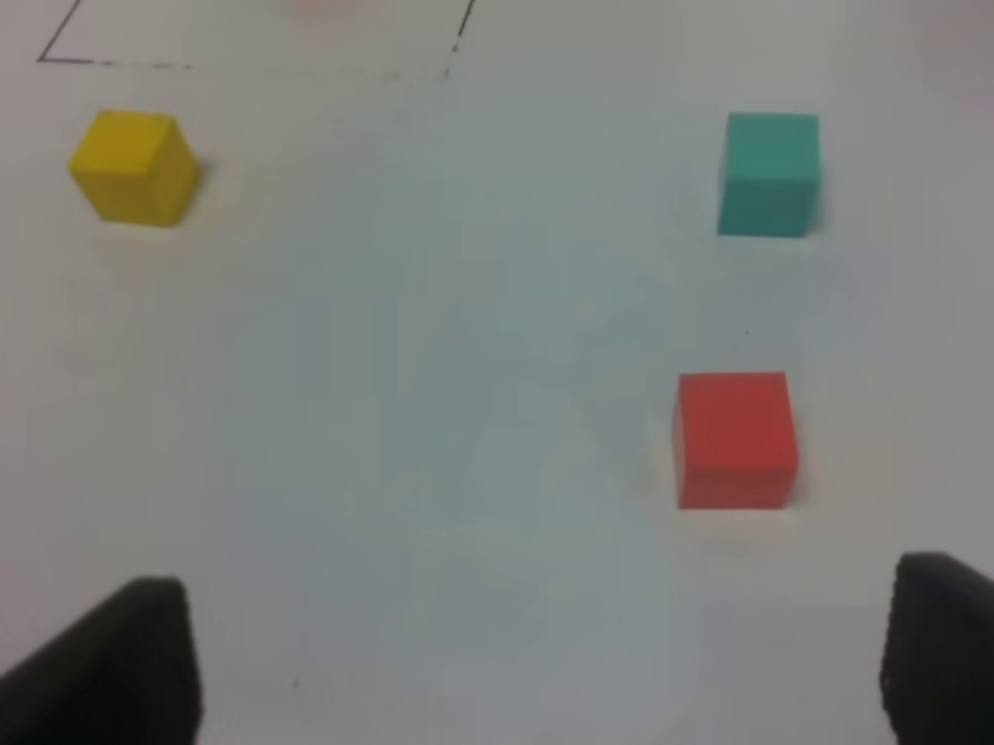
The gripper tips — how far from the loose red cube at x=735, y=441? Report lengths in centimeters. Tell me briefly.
Approximately 24.8 centimeters.
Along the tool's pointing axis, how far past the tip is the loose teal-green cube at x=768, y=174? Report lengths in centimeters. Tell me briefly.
About 32.3 centimeters.
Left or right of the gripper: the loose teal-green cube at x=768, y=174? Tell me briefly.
Easy: right.
